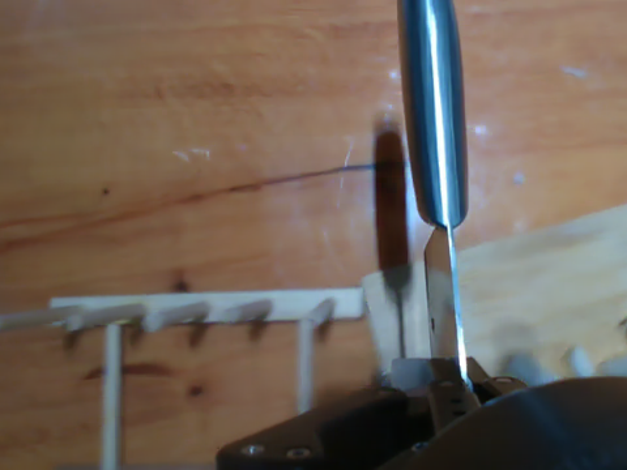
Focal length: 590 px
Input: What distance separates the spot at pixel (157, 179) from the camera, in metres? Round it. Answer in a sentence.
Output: In this image, the depth of the spot at pixel (157, 179) is roughly 0.43 m.
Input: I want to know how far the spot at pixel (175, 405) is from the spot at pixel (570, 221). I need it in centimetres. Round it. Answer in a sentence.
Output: The distance of the spot at pixel (175, 405) from the spot at pixel (570, 221) is about 30 cm.
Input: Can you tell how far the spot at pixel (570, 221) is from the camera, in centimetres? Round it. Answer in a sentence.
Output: The spot at pixel (570, 221) sits 38 cm from the camera.
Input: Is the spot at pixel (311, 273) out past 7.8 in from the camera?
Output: yes
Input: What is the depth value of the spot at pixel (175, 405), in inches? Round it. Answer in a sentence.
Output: The z-distance from the camera to the spot at pixel (175, 405) is 17 in.
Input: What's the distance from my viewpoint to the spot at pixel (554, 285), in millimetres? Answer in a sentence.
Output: The distance between the lens and the spot at pixel (554, 285) is 382 mm.
